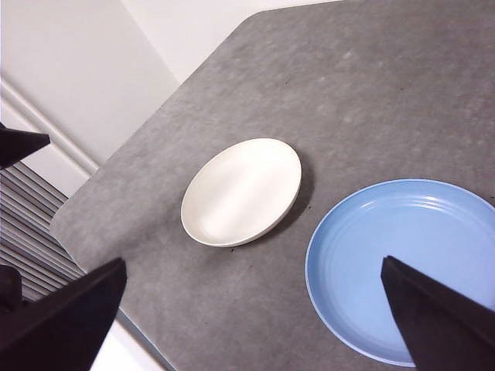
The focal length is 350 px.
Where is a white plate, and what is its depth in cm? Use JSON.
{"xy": [241, 192], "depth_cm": 54.0}
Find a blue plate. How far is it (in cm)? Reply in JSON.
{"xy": [411, 233], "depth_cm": 37.8}
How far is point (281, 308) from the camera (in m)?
0.397
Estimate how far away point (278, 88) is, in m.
0.686
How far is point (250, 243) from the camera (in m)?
0.474
